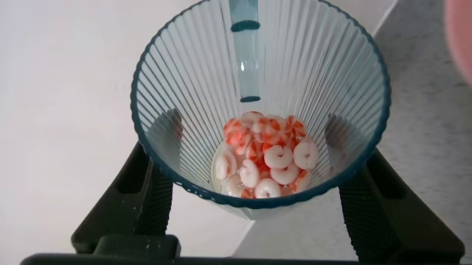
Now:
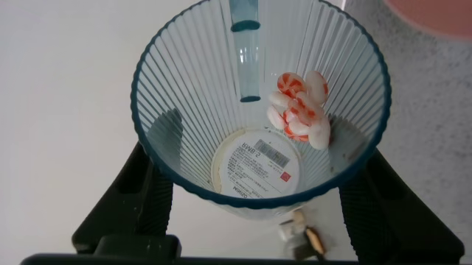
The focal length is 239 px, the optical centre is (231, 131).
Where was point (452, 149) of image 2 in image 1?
hidden
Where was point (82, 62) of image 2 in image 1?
[23, 22]
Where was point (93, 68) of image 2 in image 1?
[37, 34]
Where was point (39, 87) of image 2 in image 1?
out of view
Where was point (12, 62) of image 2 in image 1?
out of view
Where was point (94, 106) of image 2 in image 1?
[19, 83]
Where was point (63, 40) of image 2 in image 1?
out of view
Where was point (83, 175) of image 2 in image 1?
out of view
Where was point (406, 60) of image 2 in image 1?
[412, 138]
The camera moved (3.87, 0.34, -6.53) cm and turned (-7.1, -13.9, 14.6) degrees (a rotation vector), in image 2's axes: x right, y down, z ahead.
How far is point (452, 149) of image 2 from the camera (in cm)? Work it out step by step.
Match in image 1: hidden, so can't triangulate
Depth by eye ≈ 23.3 cm
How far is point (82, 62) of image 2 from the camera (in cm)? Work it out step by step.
Match in image 1: (23, 22)
Lens distortion: small
Without the rotation = (23, 22) rotated by (7.1, 13.9, -14.6) degrees = (81, 50)
Disparity in y = 50 − 62 = -12 px
Pixels from centre = 50 − 131 = -81 px
Depth = (focal length × move down − pixels from centre × move ahead) ÷ disparity = (239 × 0.34 − (-81) × (-6.53)) ÷ (-12) = (81.26 − 528.93) ÷ (-12) = -447.67 ÷ (-12) = 37.3 cm
